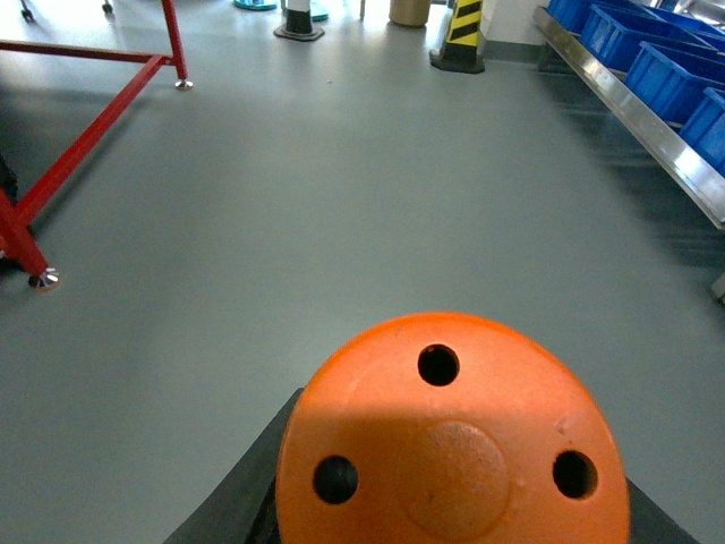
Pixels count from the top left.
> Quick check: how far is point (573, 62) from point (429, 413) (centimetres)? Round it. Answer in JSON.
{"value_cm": 266}
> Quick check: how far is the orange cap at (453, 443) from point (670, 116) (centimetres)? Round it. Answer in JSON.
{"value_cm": 208}
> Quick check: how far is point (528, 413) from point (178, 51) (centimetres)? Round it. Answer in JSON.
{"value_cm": 259}
